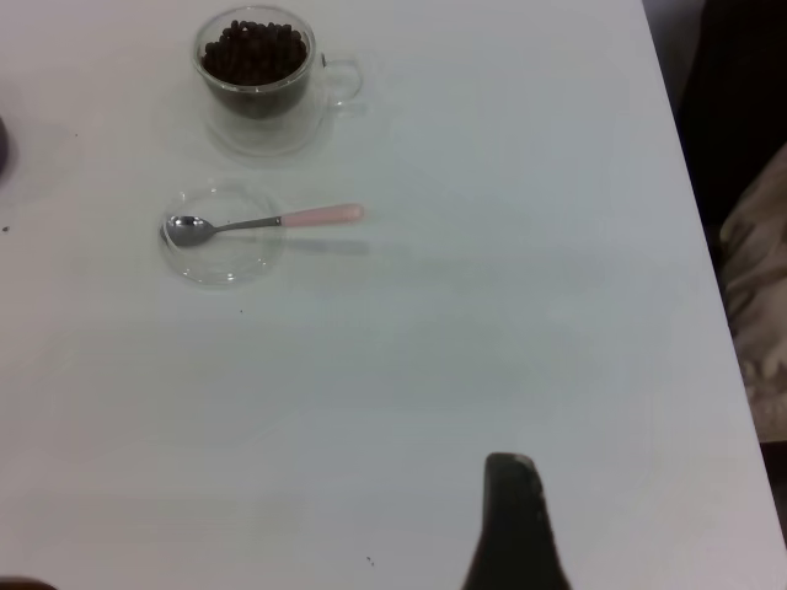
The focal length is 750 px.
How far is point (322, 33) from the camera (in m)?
0.646
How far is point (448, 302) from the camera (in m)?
0.526
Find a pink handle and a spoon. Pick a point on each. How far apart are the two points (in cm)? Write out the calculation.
Pink handle: at (340, 214), depth ≈ 55.8 cm
Spoon: at (187, 230), depth ≈ 54.0 cm
Gap in the image plane ≈ 10.9 cm
Depth gap = 55.8 - 54.0 = 1.8 cm
Total distance = √(gap in the image plane² + depth gap²) = √(10.9² + 1.8²) = 11.0 cm
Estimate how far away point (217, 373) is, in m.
0.494
